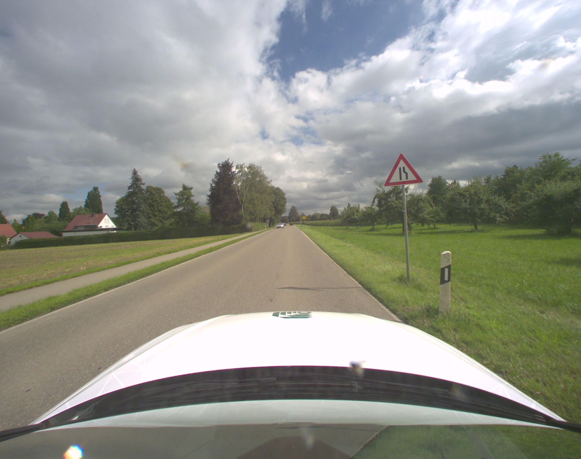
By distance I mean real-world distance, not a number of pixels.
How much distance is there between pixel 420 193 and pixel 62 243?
93.2 meters

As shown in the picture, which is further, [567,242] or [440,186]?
[440,186]

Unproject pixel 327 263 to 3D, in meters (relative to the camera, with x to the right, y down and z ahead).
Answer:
(1.28, 1.17, 8.52)

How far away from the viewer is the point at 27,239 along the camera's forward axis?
236 feet

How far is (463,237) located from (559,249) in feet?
34.6

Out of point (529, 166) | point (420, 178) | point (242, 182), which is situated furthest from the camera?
point (242, 182)

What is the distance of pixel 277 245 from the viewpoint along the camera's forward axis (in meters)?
15.8

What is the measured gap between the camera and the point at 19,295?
8121mm

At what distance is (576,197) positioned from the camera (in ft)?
63.0

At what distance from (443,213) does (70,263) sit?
47154mm

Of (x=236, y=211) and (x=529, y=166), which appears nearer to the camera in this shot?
(x=529, y=166)

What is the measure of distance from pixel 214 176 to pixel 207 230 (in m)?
14.8

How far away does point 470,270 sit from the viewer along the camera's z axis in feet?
22.2

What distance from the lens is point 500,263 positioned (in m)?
7.89

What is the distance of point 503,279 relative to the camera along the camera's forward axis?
561 cm

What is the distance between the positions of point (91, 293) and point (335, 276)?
597cm

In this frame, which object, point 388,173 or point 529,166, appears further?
point 529,166

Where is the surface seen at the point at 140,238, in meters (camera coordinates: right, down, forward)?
(-42.32, 2.49, 66.74)

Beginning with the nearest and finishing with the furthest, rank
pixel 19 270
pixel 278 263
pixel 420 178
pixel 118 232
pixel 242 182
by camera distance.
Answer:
1. pixel 420 178
2. pixel 278 263
3. pixel 19 270
4. pixel 242 182
5. pixel 118 232

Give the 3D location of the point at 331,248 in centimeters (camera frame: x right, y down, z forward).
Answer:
(214, 97, 1264)

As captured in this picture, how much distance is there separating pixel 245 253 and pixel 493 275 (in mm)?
9599

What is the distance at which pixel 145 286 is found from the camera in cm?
622

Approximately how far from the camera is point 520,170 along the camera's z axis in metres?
46.9
